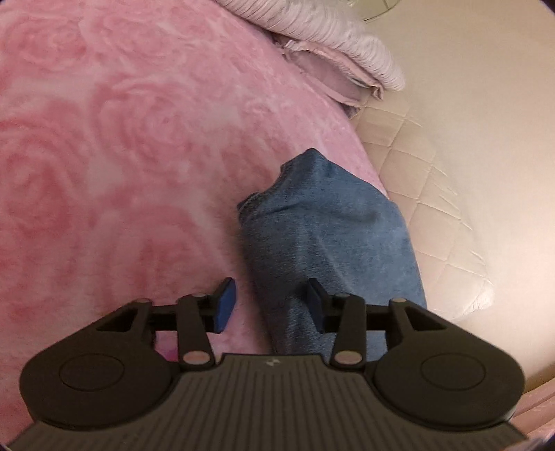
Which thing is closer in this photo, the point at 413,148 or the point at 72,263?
the point at 72,263

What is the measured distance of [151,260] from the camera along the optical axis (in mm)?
141

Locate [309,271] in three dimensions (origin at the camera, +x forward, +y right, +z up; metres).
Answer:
(0.164, 0.023, -0.029)

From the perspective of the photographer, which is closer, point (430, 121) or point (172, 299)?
point (172, 299)

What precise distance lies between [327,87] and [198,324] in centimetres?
87.4

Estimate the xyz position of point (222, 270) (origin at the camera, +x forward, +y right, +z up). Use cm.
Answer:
(18.2, -3.5, -3.2)

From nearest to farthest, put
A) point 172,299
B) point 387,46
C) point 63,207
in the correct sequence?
point 63,207 → point 172,299 → point 387,46

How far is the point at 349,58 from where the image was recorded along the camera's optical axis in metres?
0.673

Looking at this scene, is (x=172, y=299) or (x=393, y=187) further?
(x=393, y=187)

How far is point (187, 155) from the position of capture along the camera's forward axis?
0.664 ft

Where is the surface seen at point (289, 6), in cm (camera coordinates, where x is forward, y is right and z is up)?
(46.9, 4.1, 52.7)

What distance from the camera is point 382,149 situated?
0.858 m

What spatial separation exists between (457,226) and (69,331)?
949 millimetres

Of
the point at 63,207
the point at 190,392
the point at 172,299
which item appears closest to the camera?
the point at 190,392

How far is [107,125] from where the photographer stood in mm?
147

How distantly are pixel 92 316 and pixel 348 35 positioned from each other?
2.625 feet

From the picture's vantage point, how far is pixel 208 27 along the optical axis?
1.132 feet

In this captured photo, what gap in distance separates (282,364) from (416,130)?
100.5cm

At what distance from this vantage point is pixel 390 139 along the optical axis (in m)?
0.847

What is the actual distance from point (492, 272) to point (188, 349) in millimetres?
1174

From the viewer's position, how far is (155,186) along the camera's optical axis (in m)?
0.165

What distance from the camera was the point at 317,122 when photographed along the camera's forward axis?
0.571m
